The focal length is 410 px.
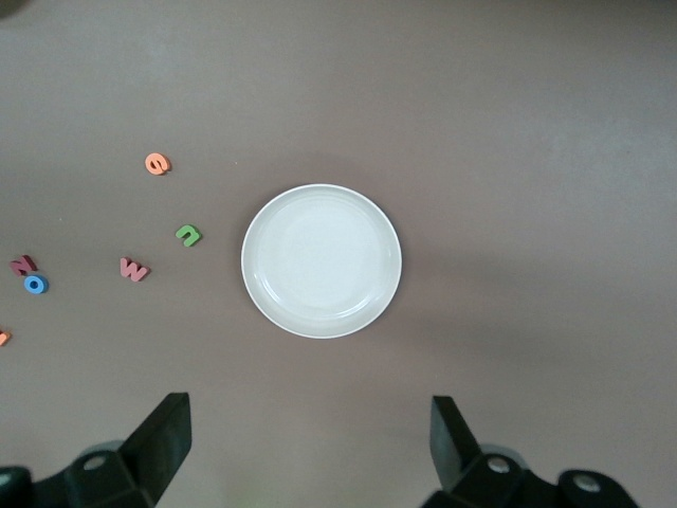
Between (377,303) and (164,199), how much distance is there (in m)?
0.300

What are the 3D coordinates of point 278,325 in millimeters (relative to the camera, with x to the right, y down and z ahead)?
(-81, 91, 533)

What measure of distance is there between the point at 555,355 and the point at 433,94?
38.6 cm

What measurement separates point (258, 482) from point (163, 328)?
0.279 meters

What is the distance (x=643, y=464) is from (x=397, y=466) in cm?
36.5

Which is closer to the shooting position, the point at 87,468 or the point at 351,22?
the point at 87,468

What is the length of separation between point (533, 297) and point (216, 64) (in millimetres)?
494

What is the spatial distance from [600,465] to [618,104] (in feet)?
1.673

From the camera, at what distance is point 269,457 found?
608mm

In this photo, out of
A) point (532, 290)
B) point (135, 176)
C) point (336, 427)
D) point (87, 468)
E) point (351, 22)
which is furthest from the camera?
point (336, 427)

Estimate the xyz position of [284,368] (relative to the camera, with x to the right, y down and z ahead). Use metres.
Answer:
(-0.080, 0.158, 0.571)

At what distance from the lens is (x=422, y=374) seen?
57.0 centimetres

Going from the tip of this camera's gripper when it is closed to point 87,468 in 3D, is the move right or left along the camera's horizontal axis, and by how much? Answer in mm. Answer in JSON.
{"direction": "left", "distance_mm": 53}

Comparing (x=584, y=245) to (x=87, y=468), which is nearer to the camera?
(x=87, y=468)

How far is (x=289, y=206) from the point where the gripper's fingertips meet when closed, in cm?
36.7

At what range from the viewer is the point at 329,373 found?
0.572 m

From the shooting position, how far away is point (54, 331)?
0.559m

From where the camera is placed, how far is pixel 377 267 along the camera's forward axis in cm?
52.6

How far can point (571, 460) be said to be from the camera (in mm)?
603

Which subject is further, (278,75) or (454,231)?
(454,231)

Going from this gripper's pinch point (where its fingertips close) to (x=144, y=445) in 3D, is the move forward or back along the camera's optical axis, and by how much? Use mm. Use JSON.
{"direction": "back", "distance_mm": 49}

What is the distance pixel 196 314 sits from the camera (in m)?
0.552

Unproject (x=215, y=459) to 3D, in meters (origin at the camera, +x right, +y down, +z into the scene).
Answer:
(-0.189, 0.306, 0.610)

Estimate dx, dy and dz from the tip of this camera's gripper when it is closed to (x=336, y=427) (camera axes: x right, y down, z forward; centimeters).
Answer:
(0.5, 18.9, 42.9)

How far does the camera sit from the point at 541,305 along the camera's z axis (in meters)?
0.544

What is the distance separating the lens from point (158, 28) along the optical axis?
465 millimetres

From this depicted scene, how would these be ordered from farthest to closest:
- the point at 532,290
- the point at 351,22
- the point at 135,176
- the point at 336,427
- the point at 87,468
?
the point at 336,427 → the point at 532,290 → the point at 135,176 → the point at 351,22 → the point at 87,468
